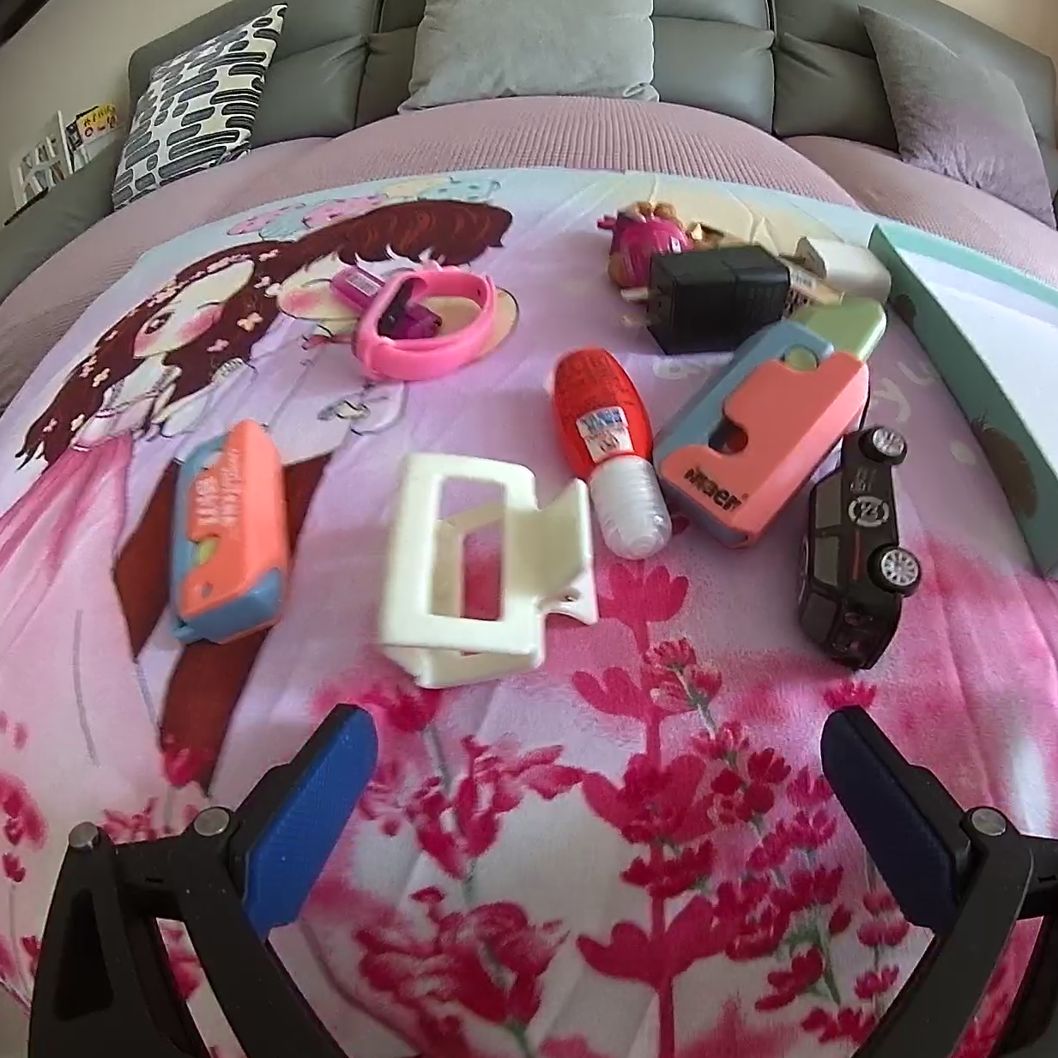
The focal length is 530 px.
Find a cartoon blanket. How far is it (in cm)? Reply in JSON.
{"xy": [600, 865], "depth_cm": 9.8}
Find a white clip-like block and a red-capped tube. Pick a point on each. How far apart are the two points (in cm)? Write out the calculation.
White clip-like block: pixel (443, 649), depth ≈ 10.4 cm
Red-capped tube: pixel (600, 412), depth ≈ 15.1 cm
Difference in the image plane ≈ 7.0 cm
Depth difference = 15.1 - 10.4 = 4.7 cm
Total distance = sqrt(difference in the image plane^2 + depth difference^2) = sqrt(7.0^2 + 4.7^2) = 8.4 cm
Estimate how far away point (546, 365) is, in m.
0.191
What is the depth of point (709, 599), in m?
0.139
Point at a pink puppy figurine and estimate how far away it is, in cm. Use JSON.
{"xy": [648, 230], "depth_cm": 19.3}
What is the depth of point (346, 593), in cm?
13.5
